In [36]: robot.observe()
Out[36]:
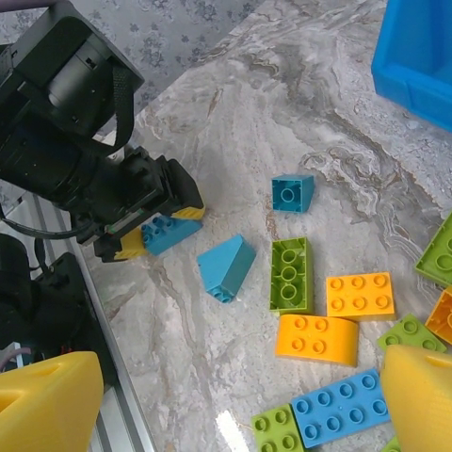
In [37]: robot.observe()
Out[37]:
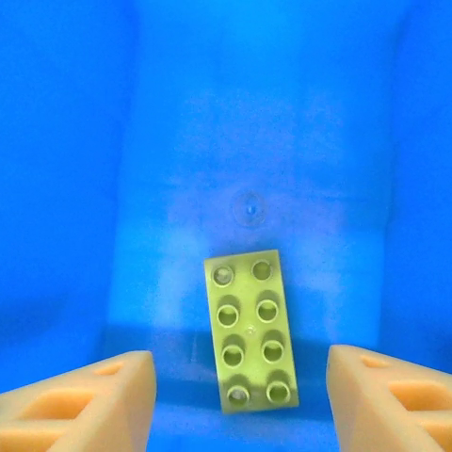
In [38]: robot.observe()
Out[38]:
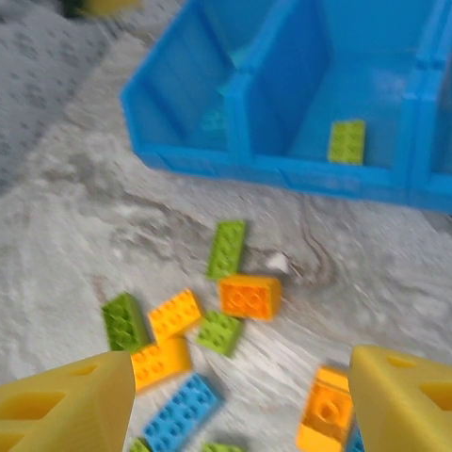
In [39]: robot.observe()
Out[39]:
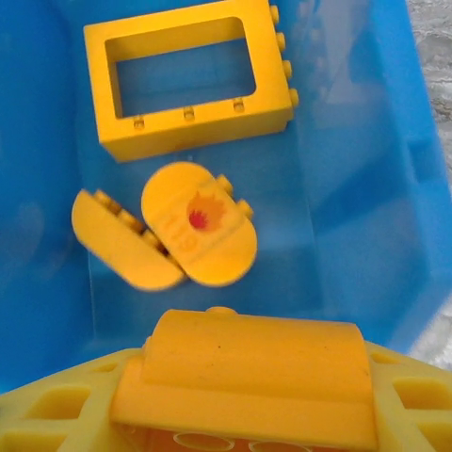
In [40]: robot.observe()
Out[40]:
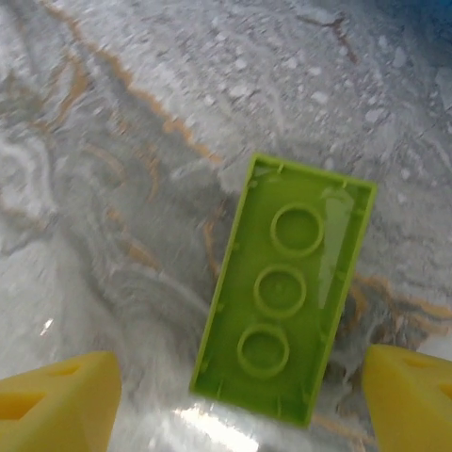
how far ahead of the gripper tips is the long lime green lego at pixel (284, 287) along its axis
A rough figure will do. 9 millimetres more.
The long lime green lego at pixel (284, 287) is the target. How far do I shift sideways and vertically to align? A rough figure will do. The move is 11 millimetres right and 18 millimetres up.
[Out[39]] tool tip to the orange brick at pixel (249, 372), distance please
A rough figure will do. Estimated at 29 millimetres.
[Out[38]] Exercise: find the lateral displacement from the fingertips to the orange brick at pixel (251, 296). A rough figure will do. About 12 millimetres right.
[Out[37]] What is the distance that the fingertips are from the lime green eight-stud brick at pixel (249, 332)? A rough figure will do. Roughly 54 millimetres.
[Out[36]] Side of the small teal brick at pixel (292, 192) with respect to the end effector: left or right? Should be right.
